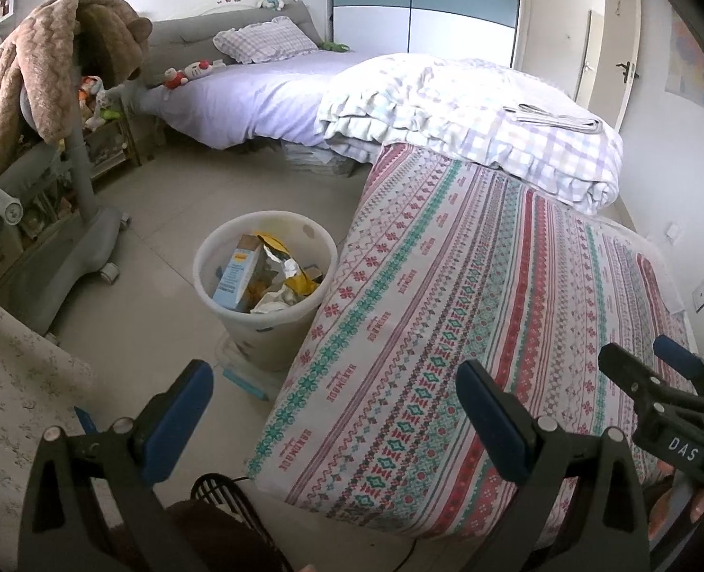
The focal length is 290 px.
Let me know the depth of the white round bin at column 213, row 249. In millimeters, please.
368 millimeters.
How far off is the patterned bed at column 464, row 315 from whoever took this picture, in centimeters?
29.8 centimeters.
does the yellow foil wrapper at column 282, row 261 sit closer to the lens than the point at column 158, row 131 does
Yes.
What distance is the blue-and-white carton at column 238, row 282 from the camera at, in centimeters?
35.4 centimeters.
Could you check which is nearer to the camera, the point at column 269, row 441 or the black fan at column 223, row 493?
The point at column 269, row 441.
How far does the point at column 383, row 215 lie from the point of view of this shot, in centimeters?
39.9 centimeters.
